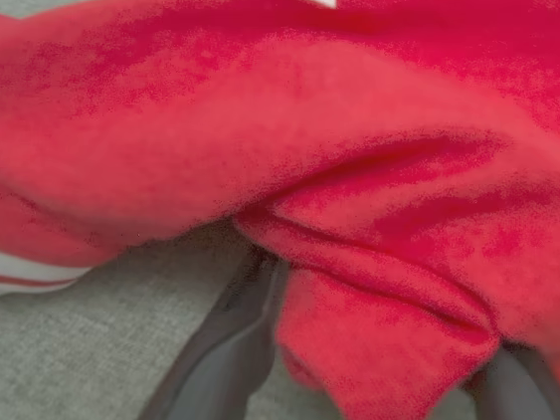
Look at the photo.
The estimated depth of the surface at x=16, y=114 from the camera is 10.3 cm.
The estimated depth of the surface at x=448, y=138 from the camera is 7.5 cm.
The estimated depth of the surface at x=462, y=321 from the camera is 7.5 cm.
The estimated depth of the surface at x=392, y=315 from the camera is 7.9 cm.
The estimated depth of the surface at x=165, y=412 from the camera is 7.0 cm.
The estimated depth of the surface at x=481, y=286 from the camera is 7.3 cm.
